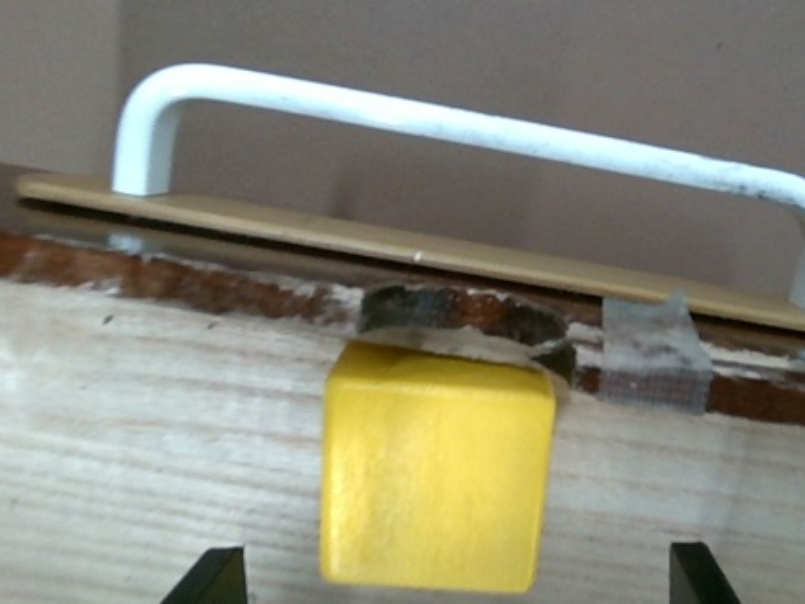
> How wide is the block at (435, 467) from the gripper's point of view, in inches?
approximately 1.9 inches
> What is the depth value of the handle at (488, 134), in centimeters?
approximately 15.0 centimeters
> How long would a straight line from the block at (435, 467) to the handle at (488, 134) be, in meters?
approximately 0.070 meters
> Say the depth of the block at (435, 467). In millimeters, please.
approximately 150 millimeters
